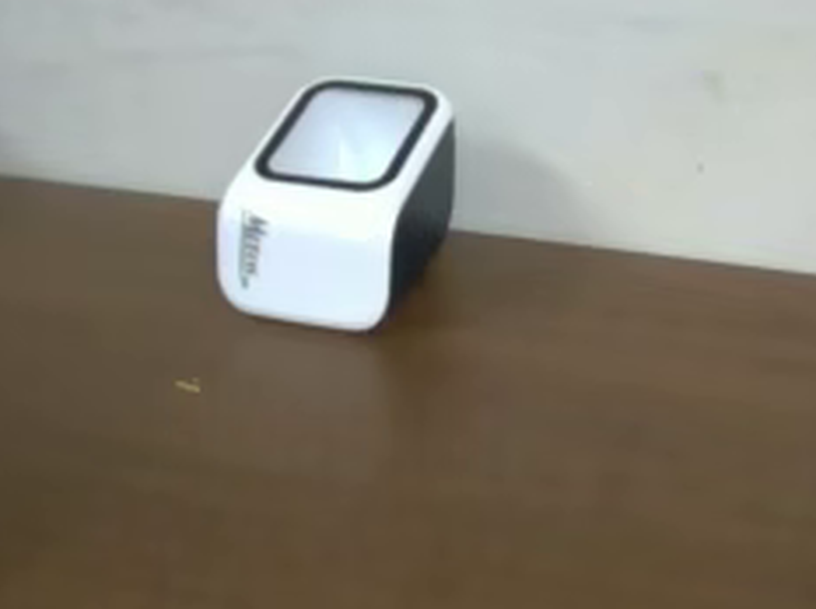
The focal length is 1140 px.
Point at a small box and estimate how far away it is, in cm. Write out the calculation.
Pixel: (344, 187)
Edges: (233, 187), (448, 218)
Apparent size = sqrt((448 - 233)^2 + (218 - 187)^2) = 217 px
Real size: about 11.0 cm
Distance from the camera = focal length * real size / apparent size = 1140 * 11.0 / 217 = 57.8 cm
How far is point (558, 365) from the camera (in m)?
0.522
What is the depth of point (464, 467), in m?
0.447
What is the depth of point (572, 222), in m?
0.640
